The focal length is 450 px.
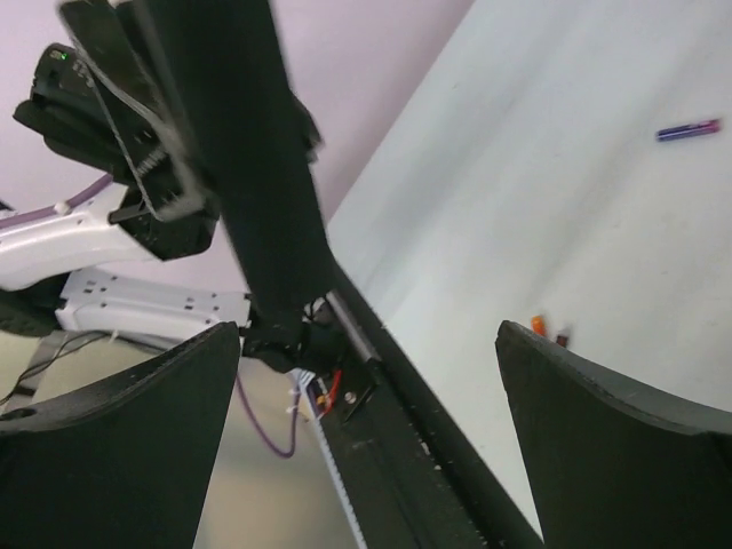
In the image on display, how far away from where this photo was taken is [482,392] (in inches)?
16.81

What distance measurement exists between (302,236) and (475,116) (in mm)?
499

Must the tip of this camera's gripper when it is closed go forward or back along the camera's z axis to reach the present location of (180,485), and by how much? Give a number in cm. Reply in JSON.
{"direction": "back", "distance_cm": 4.7}

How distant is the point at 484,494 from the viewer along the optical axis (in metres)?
0.393

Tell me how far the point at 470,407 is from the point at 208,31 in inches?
15.15

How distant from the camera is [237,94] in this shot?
151 mm

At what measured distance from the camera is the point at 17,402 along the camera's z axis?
0.759m

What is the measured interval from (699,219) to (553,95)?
24.1cm

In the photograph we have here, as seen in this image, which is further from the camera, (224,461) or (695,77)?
(224,461)

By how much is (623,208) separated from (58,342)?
845 millimetres

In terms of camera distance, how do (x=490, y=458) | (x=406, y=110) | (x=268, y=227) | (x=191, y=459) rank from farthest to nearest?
(x=406, y=110) > (x=490, y=458) > (x=268, y=227) > (x=191, y=459)

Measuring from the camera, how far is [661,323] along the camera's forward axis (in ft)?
1.085

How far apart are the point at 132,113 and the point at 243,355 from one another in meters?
0.377

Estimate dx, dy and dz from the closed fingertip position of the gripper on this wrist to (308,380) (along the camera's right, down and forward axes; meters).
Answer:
(-0.090, 0.132, 0.500)

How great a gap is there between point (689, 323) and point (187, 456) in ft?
1.130

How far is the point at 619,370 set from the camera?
0.342 meters

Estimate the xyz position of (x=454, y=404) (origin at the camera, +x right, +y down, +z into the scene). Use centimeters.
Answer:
(8.4, 12.7, 44.7)

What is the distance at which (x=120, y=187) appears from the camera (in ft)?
1.187

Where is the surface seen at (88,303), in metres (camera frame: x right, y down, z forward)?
(-0.297, 0.027, 0.466)

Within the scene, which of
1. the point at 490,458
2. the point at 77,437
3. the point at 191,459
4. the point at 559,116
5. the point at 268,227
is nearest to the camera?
the point at 77,437

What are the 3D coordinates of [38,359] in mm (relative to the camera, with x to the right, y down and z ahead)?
(-560, 138, 744)

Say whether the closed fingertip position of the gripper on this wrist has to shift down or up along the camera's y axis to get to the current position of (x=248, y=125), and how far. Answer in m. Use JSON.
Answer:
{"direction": "up", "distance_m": 0.070}

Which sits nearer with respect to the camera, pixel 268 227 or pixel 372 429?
pixel 268 227

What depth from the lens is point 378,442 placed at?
1.638 feet

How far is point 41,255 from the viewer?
37.3 centimetres

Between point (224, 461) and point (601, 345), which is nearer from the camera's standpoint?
point (601, 345)

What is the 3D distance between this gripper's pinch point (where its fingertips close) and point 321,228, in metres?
0.057
